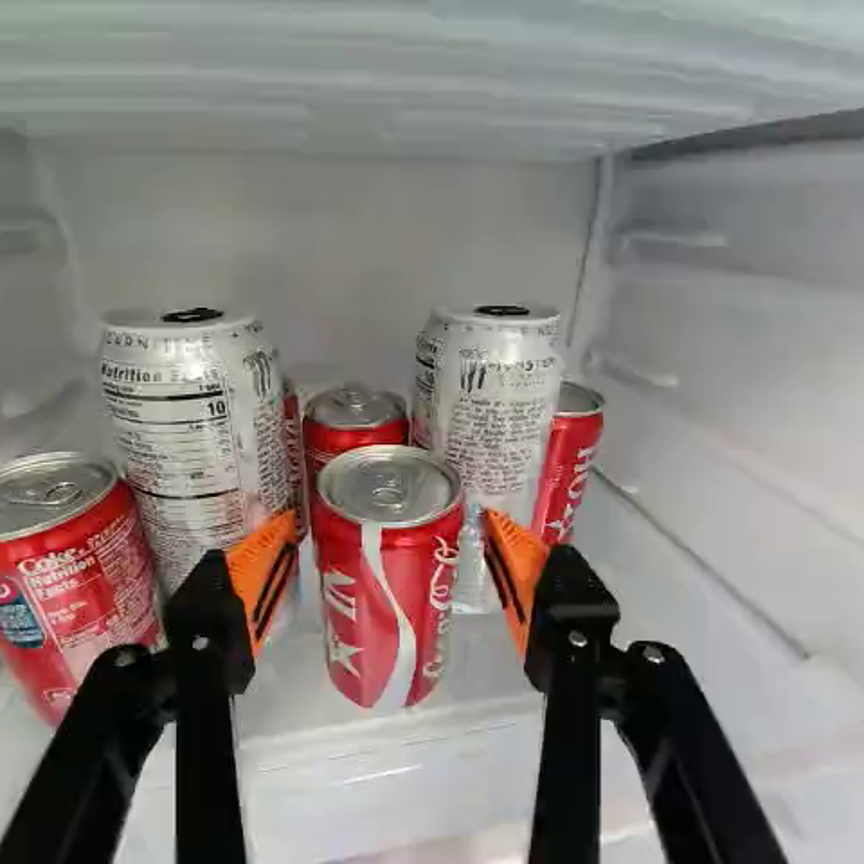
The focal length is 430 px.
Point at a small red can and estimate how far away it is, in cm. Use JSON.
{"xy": [350, 414], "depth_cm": 20.8}
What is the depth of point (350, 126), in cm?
19.2
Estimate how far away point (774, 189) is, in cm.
20.7
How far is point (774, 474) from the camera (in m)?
0.22
